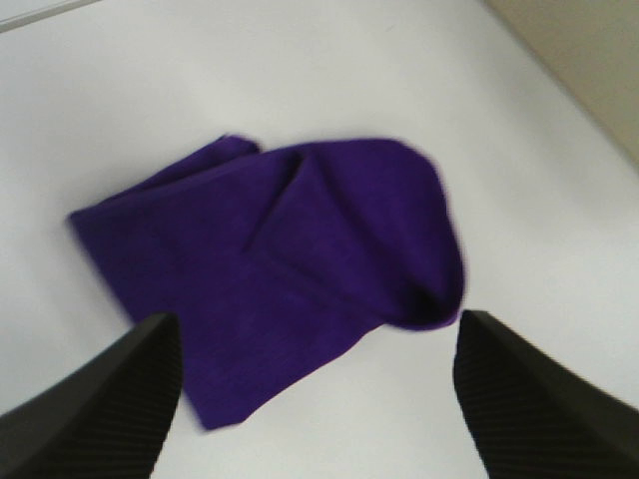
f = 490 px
left shift needed to align gripper with the cloth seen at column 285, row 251? (Y/N) Y
If we only count the gripper's forward direction, how far is the cloth from the fingertips, in centimeters? Round it. 15 centimetres
